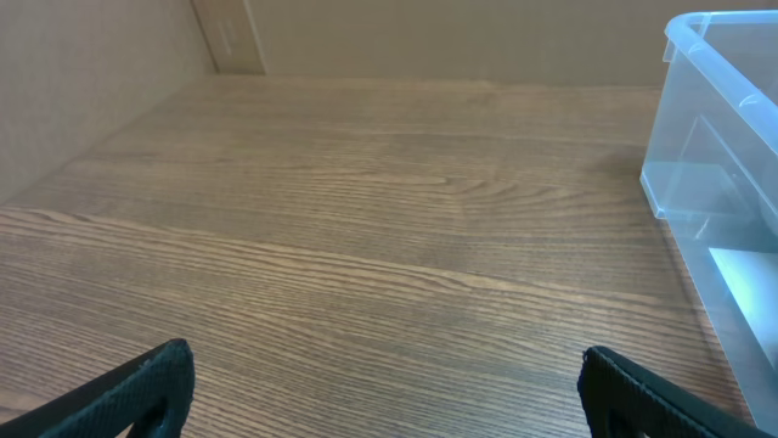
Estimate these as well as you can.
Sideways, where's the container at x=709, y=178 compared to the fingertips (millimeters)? 204mm to the right, approximately.
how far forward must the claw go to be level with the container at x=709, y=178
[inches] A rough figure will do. 7in.
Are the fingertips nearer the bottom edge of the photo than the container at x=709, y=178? Yes.
